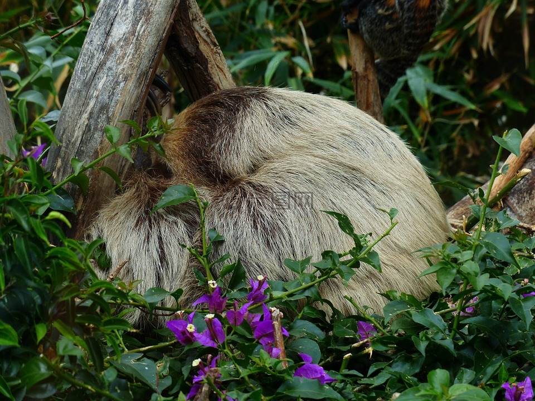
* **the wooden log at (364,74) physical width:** 3.8 cm.
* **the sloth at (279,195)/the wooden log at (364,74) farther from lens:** The wooden log.
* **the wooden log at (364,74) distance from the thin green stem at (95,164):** 55.0 cm.
